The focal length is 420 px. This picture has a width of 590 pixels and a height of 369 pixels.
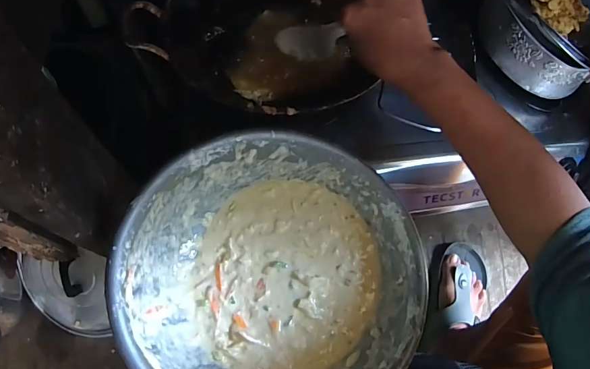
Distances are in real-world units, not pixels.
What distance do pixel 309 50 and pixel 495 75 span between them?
0.940 ft

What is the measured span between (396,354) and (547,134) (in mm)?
444

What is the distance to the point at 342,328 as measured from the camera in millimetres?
341

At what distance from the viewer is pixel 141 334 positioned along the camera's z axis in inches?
10.67

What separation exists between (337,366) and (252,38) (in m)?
0.41

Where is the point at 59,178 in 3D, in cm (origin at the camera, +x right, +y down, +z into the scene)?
(-15.7, -0.3, 24.7)

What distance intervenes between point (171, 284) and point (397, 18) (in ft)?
0.94

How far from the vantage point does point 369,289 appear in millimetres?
352

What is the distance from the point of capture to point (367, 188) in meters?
0.35

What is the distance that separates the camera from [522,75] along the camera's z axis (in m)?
0.51

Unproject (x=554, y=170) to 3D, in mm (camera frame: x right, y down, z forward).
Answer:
(189, -8, 259)

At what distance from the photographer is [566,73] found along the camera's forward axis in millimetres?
459

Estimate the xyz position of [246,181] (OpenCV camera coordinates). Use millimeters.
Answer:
(-43, -3, 371)

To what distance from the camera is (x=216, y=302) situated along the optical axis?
343 millimetres

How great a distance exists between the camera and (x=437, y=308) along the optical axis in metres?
0.63

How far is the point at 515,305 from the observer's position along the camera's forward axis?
35.9cm
